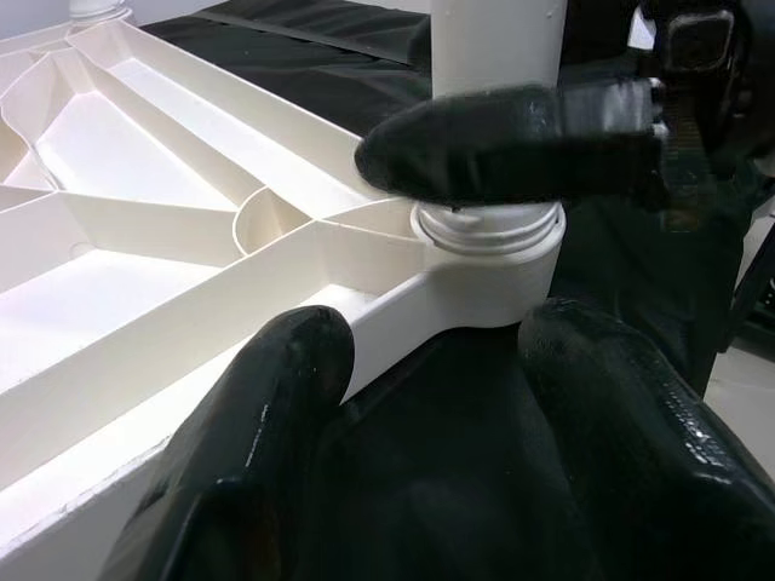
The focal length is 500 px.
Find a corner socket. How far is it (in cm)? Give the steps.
Position in the image: (492, 242)
Endpoints: (414, 229), (552, 229)
Apparent size = 552 - 414 = 138 px
Physical size: about 4.5 cm
Distance from the camera = focal length * physical size / apparent size = 500 * 4.5 / 138 = 16.3 cm
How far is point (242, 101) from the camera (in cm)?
30.2
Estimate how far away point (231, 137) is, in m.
0.295
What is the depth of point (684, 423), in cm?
6.0
